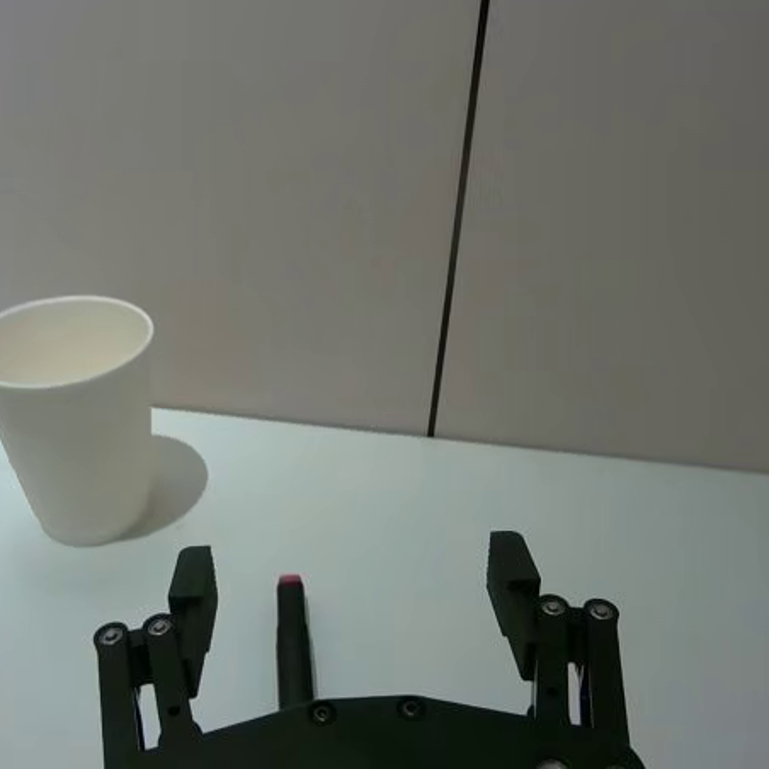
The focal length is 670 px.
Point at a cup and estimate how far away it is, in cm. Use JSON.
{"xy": [77, 461], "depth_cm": 32.1}
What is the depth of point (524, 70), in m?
0.320
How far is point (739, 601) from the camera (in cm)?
34.1
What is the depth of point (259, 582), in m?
0.346
